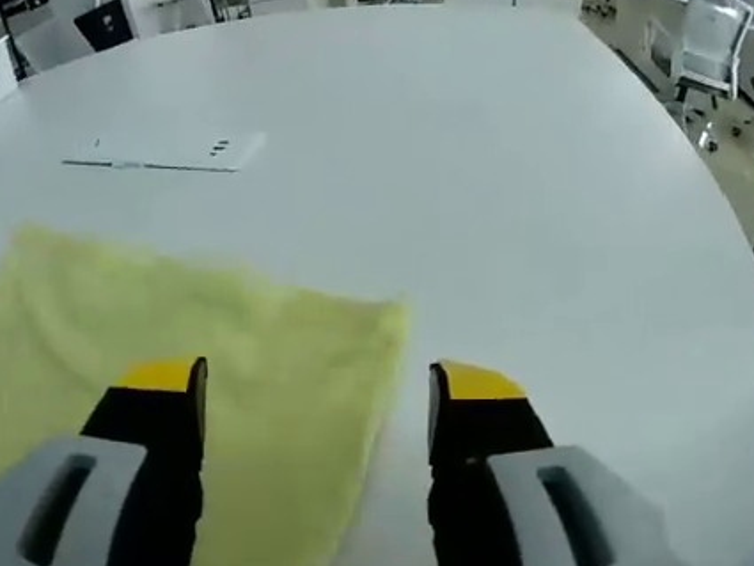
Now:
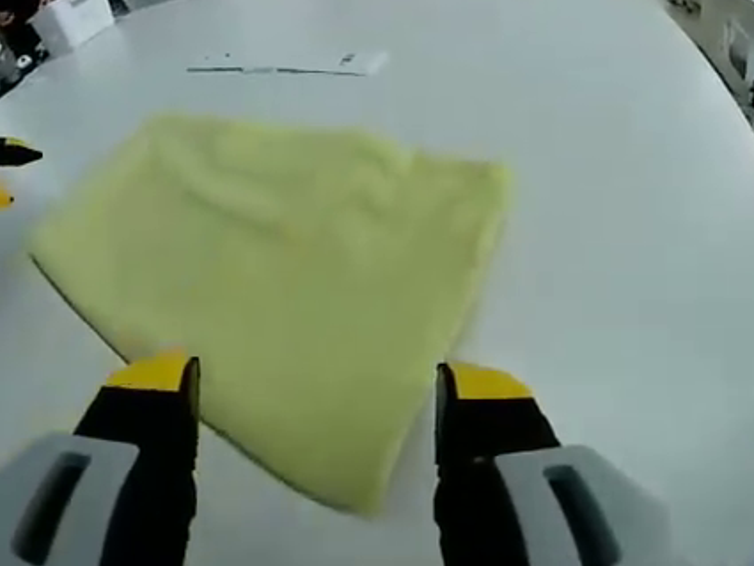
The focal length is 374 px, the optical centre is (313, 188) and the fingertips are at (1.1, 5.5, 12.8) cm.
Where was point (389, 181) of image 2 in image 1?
[247, 340]
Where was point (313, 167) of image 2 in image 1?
[165, 319]
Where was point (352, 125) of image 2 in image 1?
[214, 249]
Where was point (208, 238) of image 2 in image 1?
[62, 406]
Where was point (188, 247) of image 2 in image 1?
[47, 417]
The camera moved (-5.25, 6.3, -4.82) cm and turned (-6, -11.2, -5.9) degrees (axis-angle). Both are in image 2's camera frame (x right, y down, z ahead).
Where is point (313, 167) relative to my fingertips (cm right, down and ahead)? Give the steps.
In image 1: (165, 319)
Lens distortion: too large to triangulate
Depth ~ 26.8 cm
Right of the camera = (x - centre x) * depth / focal length = (313 - 313) * 26.8 / 374 = 0.0 cm
Down from the camera = (y - centre y) * depth / focal length = (167 - 188) * 26.8 / 374 = -1.5 cm
Offset = (right, down, depth) - fingertips = (0.0, -1.5, 26.8) - (1.1, 5.5, 12.8) = (-1.1, -7.0, 14.0) cm
Between the fingers? no
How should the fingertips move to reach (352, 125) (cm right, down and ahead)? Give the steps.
In image 1: (214, 249)
Lens distortion: small
Corrected for the turn = (214, 249) rotated by (6, 11.2, 5.9) degrees = (286, 202)
Disparity in y = 202 - 125 = 77 px
Pixels from centre = 202 - 188 = 14 px
Depth = (focal length * move down - pixels from centre * move ahead) / disparity = (374 * 6.3 - 14 * (-4.82)) / 77 = (2356.2 - (-67.48)) / 77 = 2423.68 / 77 = 31.5 cm
Right of the camera = (x - centre x) * depth / focal length = (352 - 313) * 31.5 / 374 = 3.3 cm
Down from the camera = (y - centre y) * depth / focal length = (125 - 188) * 31.5 / 374 = -5.3 cm
Offset = (right, down, depth) - fingertips = (3.3, -5.3, 31.5) - (1.1, 5.5, 12.8) = (2.2, -10.8, 18.7) cm
Between the fingers? no
